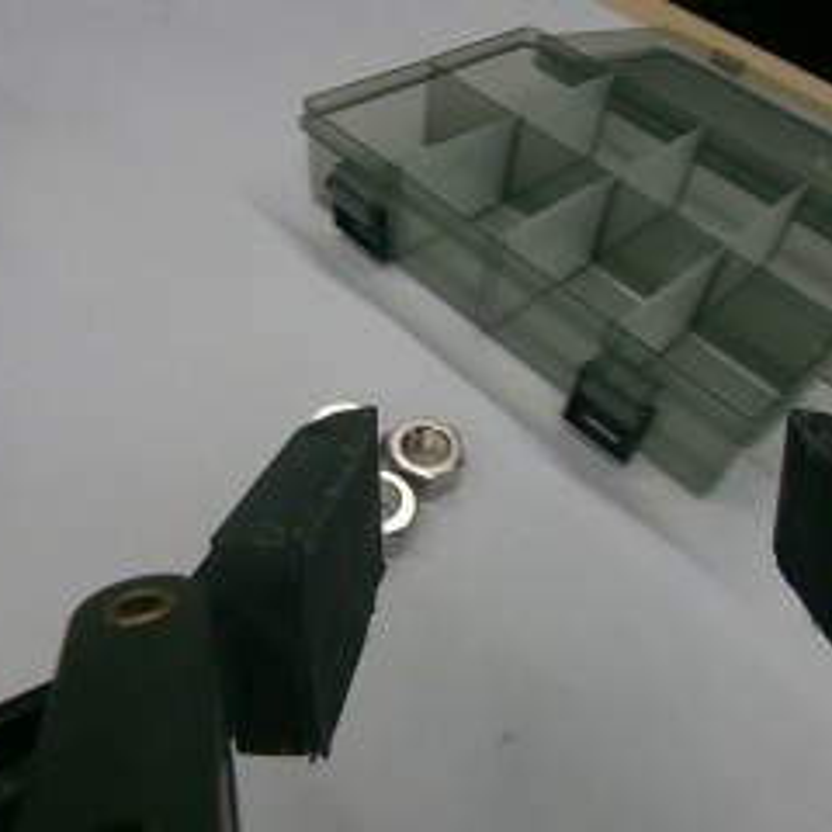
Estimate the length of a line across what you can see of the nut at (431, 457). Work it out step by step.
True span ≈ 2.2 cm
Edges: (399, 425), (453, 479)
Apparent span = √((453 − 399)² + (479 − 425)²) = 76 px
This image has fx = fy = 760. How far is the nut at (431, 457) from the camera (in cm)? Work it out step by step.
Depth = focal length × true span ÷ apparent span = 760 × 2.2 ÷ 76 = 22.0 cm
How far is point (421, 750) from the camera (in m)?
0.18
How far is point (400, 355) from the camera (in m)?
0.26
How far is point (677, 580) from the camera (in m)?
0.22
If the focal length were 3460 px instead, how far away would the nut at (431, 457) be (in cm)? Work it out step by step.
Depth = focal length × true span ÷ apparent span = 3460 × 2.2 ÷ 76 = 100.2 cm
